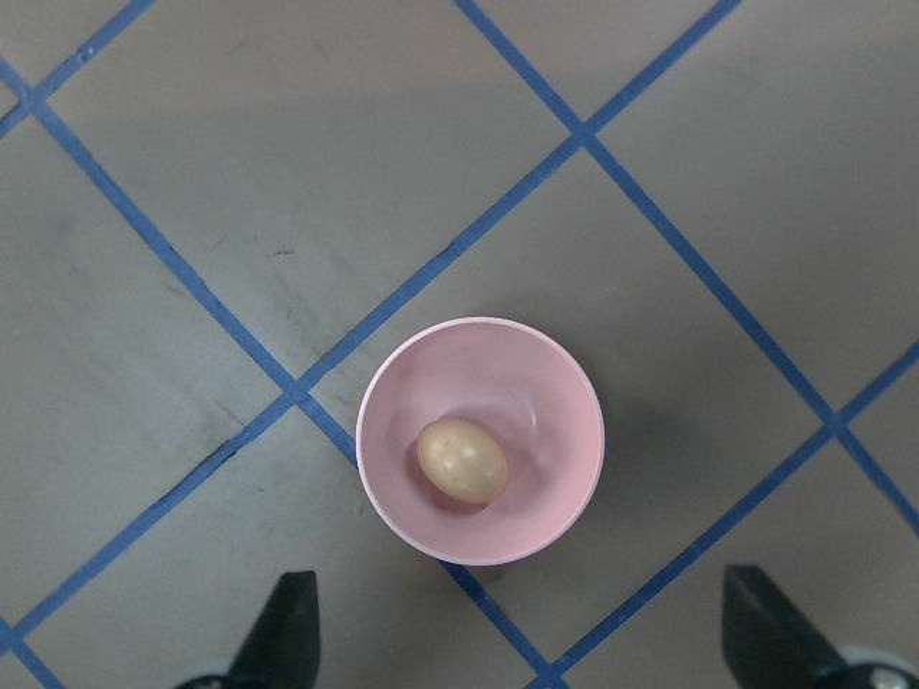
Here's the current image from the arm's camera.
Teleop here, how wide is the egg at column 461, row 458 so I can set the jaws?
5.5 centimetres
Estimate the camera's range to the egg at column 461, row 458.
36.3 centimetres
